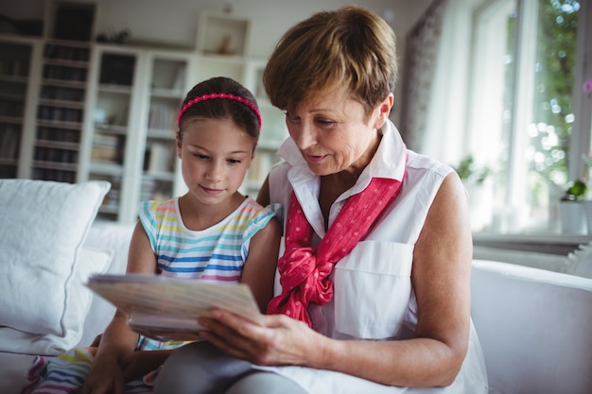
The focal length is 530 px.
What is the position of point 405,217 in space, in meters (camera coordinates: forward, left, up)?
(1.06, -0.22, -0.04)

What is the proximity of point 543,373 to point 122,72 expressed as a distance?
511 centimetres

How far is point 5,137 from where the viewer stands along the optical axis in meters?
5.37

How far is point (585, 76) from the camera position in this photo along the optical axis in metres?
2.52

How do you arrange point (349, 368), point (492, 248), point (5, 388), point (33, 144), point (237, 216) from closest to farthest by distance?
point (349, 368)
point (5, 388)
point (237, 216)
point (492, 248)
point (33, 144)

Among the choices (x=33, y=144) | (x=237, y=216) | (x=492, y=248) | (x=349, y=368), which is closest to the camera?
(x=349, y=368)

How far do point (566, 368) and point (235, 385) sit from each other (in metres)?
0.65

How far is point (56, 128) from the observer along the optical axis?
537cm

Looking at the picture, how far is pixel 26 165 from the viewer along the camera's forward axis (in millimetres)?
5312

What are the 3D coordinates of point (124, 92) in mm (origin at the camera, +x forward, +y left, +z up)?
(5348, 1736, 1062)

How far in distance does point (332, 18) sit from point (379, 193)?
37cm

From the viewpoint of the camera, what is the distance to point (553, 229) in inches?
102

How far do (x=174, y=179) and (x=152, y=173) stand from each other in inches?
9.4

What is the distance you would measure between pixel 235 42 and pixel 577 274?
189 inches

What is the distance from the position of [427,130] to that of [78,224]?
332 centimetres

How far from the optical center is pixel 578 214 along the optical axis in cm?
224

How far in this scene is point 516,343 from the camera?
1171 mm

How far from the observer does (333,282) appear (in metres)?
1.08

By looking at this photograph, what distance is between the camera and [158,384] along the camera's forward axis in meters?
0.84

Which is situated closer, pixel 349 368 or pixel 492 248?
pixel 349 368

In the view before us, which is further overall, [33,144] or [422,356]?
[33,144]

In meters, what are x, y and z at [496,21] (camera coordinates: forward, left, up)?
(3.92, -1.49, 1.30)

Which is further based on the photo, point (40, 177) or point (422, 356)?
point (40, 177)
